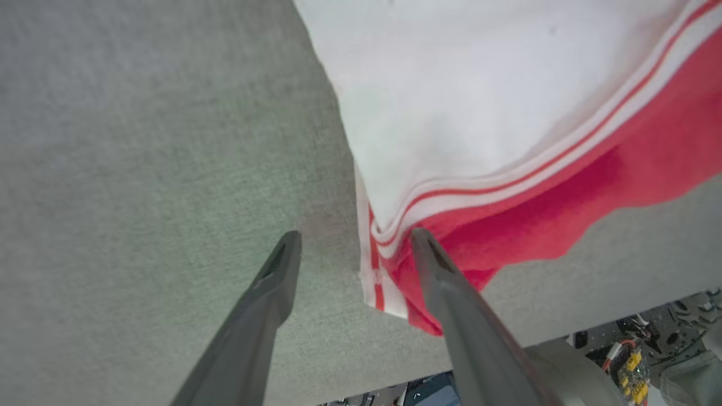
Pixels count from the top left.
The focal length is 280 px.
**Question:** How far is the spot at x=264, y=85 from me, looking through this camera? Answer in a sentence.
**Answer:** The camera is separated from the spot at x=264, y=85 by 98 mm.

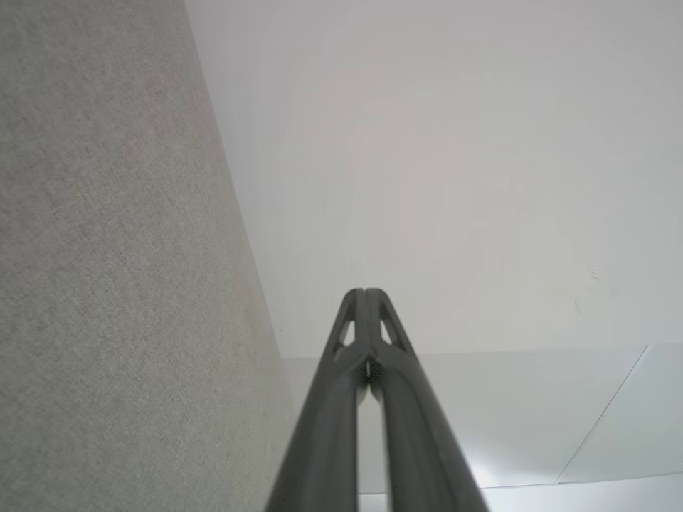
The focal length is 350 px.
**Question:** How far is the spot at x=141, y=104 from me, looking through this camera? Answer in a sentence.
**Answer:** The camera is separated from the spot at x=141, y=104 by 231 mm.

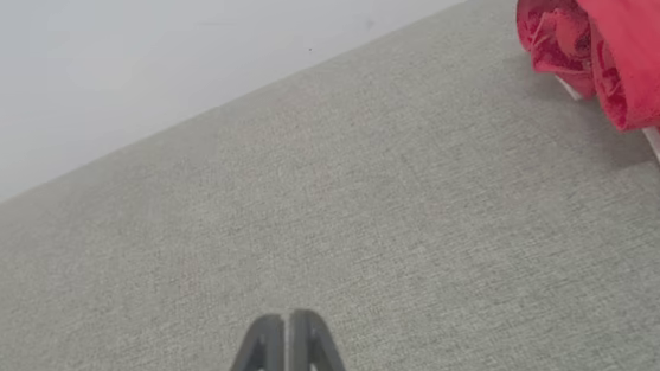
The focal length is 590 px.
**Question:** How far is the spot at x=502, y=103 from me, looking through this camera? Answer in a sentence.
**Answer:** The camera is separated from the spot at x=502, y=103 by 302 mm.

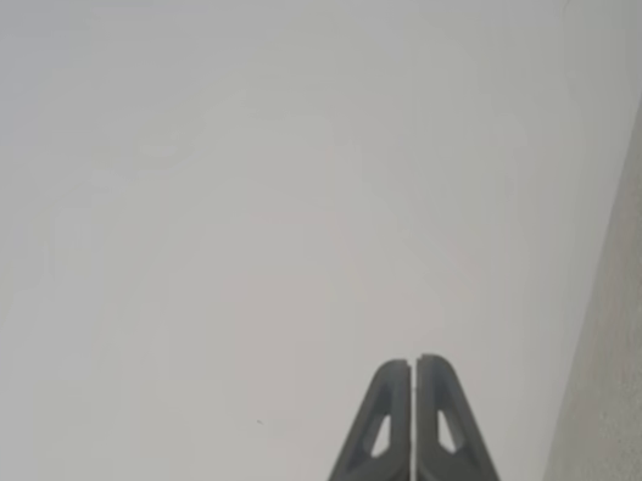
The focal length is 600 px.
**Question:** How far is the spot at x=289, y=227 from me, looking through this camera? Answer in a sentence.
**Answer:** The camera is separated from the spot at x=289, y=227 by 557 mm.

